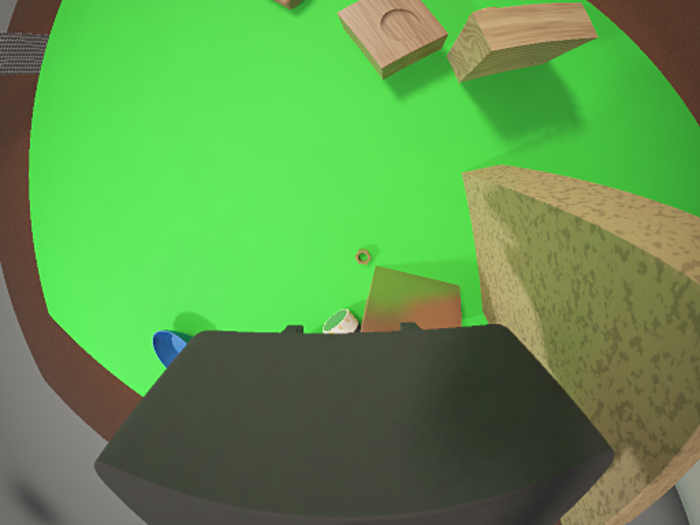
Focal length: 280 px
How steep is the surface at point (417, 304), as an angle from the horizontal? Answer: 66 deg
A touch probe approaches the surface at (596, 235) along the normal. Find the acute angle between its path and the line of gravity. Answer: 90 deg
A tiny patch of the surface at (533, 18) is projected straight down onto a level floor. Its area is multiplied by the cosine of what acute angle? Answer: 0 deg
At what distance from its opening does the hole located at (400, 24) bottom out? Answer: 0.3 centimetres
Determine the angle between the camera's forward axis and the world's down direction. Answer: 23 deg
